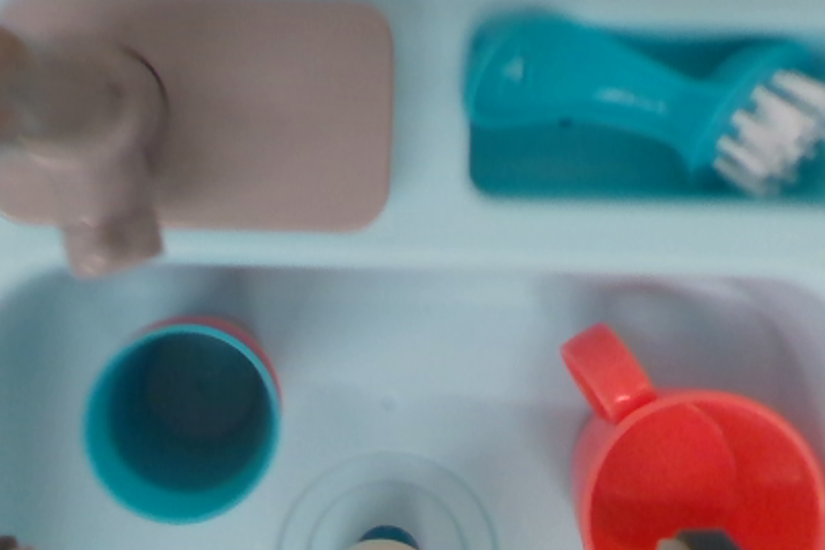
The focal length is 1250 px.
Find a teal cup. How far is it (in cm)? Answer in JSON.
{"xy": [183, 413], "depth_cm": 32.2}
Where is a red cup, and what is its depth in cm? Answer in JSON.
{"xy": [676, 460], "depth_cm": 33.6}
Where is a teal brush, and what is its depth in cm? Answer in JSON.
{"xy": [748, 122], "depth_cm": 28.8}
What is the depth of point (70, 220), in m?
0.223
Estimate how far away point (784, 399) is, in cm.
32.1
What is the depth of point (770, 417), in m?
0.298
